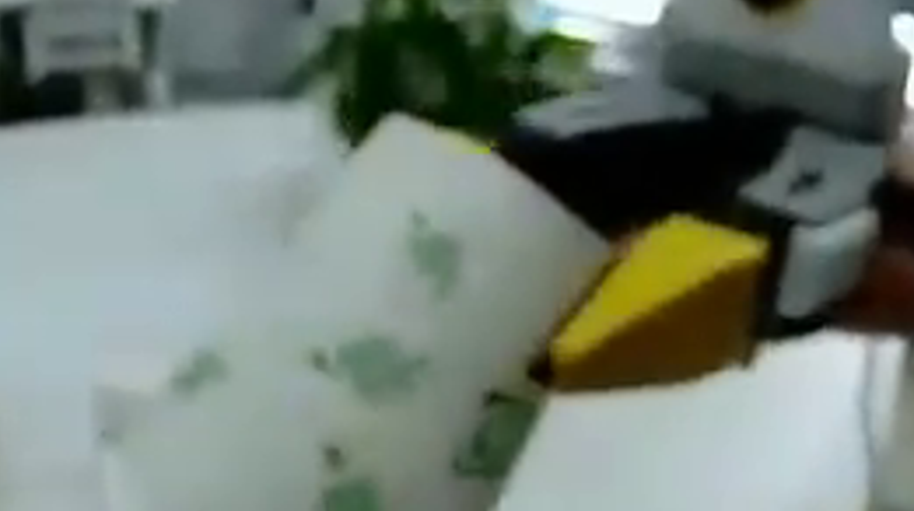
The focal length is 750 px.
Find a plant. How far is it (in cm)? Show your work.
Location: (435, 47)
Opposite edges: (305, 64), (584, 50)
Size in the image = √((584 − 305)² + (64 − 50)²) = 279 px
Real size ≈ 32.1 cm
Depth = focal length × real size / size in the image = 750 × 32.1 / 279 = 86.3 cm
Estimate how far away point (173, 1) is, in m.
2.758
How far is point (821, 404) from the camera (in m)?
0.686
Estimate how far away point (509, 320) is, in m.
0.122
